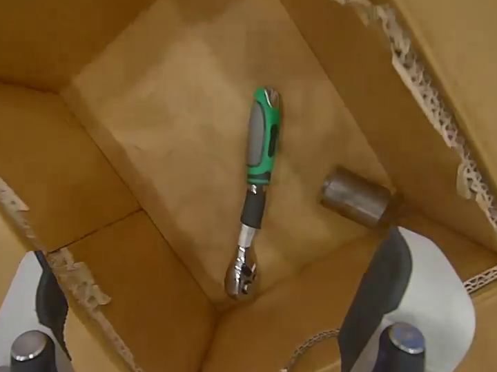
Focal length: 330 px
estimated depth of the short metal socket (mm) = 281
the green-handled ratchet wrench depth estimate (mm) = 307
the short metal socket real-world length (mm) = 56
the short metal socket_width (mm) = 37
